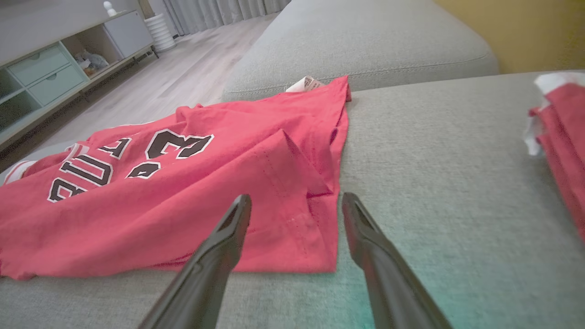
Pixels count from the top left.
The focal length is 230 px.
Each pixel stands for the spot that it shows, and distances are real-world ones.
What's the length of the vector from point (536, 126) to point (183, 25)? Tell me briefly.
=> Just about 4.074m.
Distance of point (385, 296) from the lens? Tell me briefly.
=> Somewhere near 0.064m.
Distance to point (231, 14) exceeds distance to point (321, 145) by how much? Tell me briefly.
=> 2.828m.
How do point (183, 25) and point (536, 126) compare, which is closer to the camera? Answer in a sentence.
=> I'd say point (536, 126).
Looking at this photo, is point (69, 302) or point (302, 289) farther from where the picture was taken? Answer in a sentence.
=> Point (69, 302) lies farther out.
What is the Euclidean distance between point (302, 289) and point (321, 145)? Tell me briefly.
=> Just about 0.090m.
